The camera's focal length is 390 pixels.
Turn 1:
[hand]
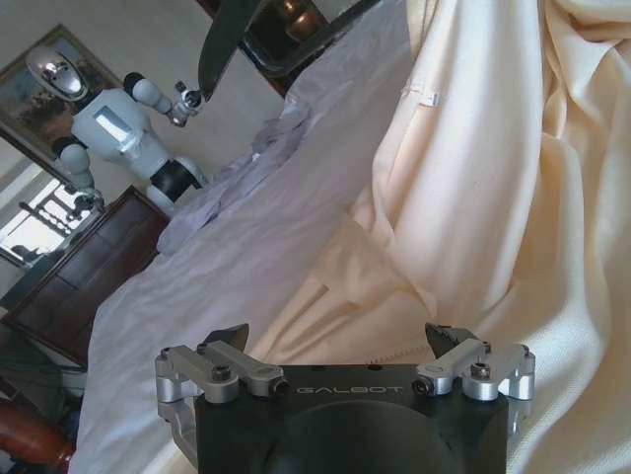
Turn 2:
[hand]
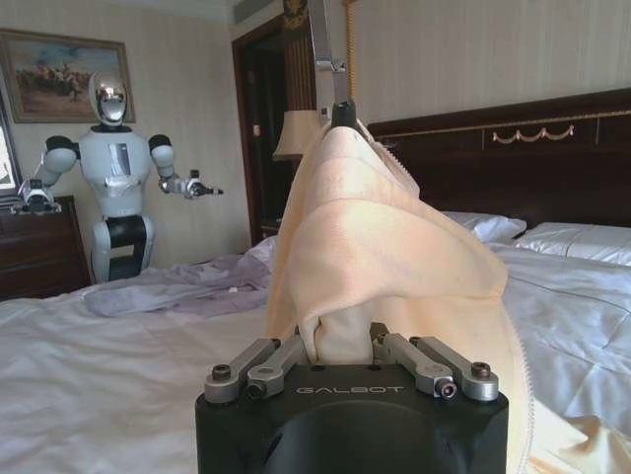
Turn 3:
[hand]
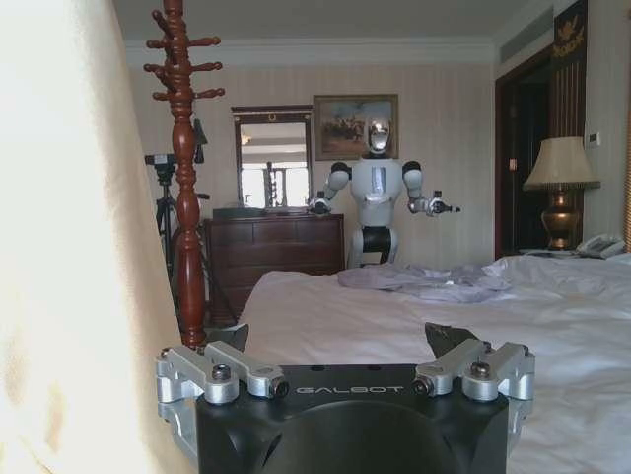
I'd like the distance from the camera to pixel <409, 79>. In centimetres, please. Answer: roughly 369 cm
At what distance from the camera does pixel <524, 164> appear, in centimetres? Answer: roughly 364 cm
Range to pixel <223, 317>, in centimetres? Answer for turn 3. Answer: roughly 324 cm
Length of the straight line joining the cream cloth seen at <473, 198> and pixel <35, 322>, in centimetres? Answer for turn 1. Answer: roughly 295 cm
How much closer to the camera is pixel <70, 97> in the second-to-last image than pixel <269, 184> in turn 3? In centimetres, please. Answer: 76 cm
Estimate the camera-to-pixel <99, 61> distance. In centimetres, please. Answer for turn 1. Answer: roughly 297 cm
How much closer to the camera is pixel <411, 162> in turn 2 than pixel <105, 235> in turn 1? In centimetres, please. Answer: 39 cm
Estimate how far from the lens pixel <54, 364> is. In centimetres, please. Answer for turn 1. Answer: roughly 275 cm
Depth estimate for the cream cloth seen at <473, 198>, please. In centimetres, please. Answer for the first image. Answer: roughly 30 cm
